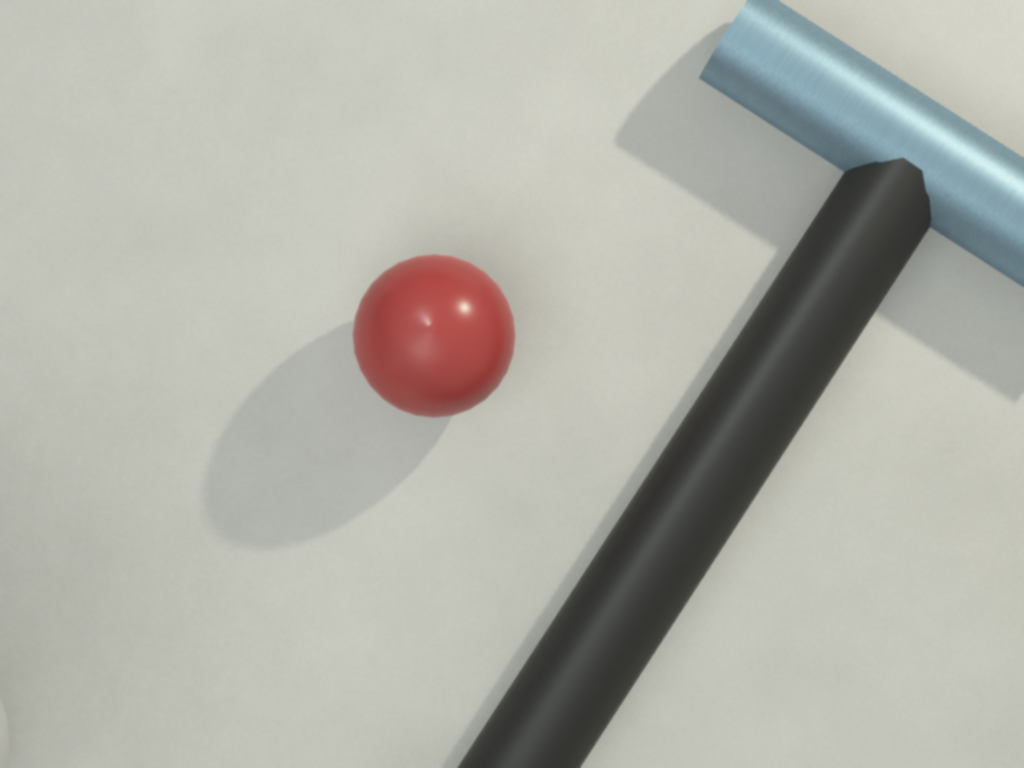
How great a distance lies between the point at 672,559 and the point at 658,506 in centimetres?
1.3

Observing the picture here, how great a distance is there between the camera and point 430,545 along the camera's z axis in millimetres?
716

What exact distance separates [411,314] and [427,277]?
11mm

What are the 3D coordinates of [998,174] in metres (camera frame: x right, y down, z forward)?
(0.117, -0.050, 0.696)

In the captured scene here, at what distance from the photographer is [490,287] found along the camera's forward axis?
2.269ft

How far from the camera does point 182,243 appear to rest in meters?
0.722

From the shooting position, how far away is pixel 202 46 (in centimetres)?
72.5

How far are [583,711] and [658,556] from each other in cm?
4.1

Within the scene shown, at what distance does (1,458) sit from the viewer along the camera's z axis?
0.718 m

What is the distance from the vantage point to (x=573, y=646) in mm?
690

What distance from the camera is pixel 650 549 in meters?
0.690

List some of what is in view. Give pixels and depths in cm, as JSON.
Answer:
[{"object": "ball", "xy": [434, 335], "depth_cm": 68.0}]

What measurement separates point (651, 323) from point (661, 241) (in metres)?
0.021

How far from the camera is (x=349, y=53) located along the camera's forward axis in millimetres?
725

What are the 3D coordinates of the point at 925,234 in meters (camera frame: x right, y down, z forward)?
(0.101, -0.037, 0.708)
